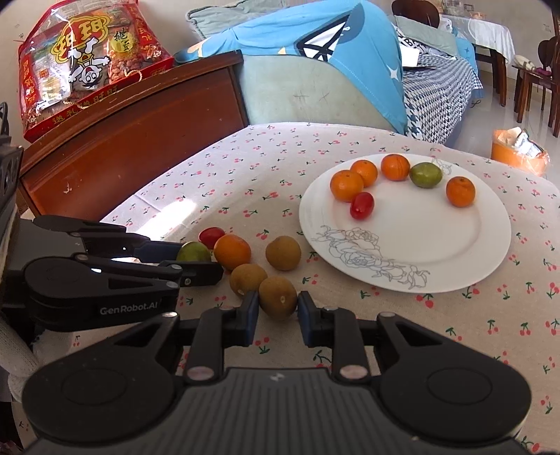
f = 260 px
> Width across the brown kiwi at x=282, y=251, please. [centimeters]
2.7 centimetres
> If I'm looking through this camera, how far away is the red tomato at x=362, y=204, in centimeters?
21.9 centimetres
